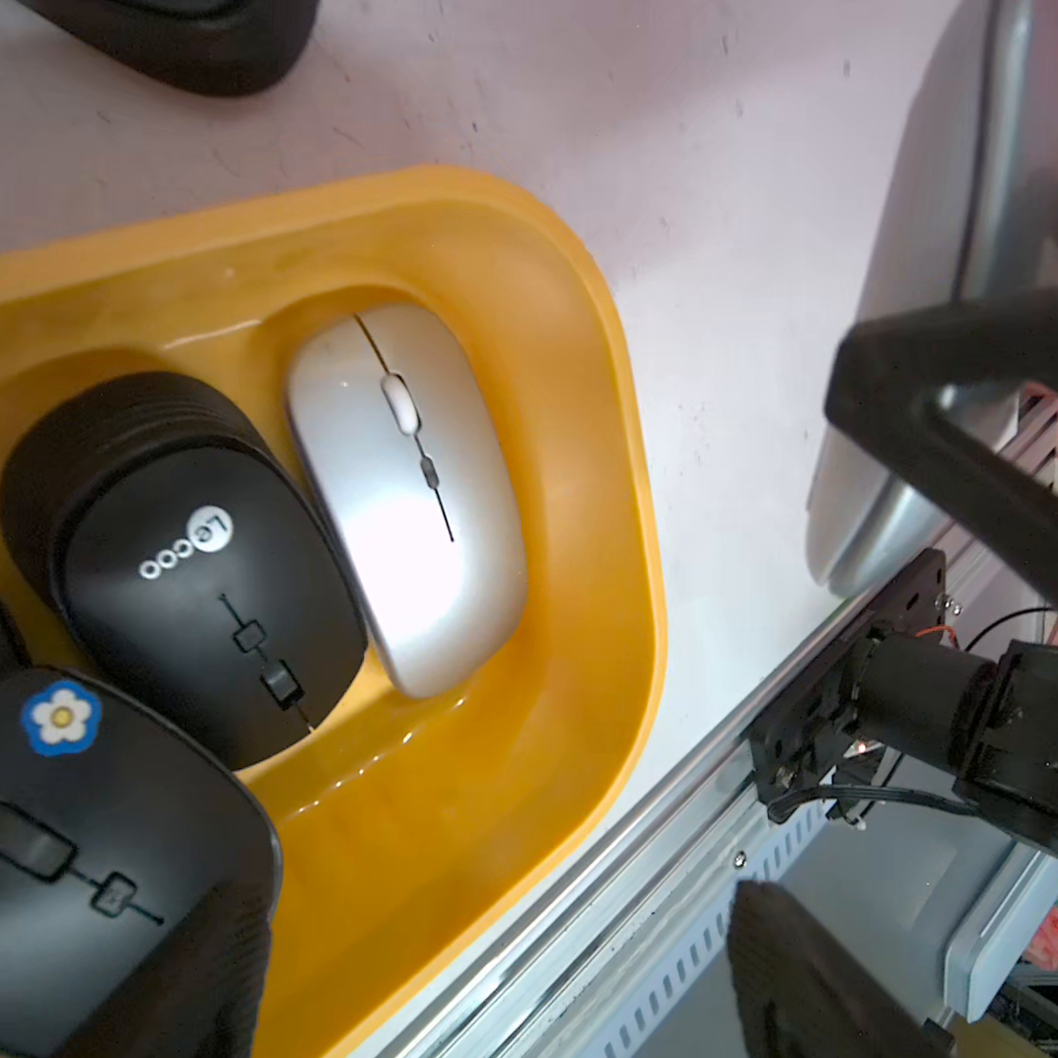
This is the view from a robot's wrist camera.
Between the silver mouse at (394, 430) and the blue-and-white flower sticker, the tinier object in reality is the blue-and-white flower sticker.
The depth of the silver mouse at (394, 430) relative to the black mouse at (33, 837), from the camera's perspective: farther.
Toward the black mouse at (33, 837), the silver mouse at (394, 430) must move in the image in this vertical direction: down.
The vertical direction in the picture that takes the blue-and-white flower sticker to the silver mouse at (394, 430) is up.
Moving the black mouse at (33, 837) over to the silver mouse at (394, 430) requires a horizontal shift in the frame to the right.
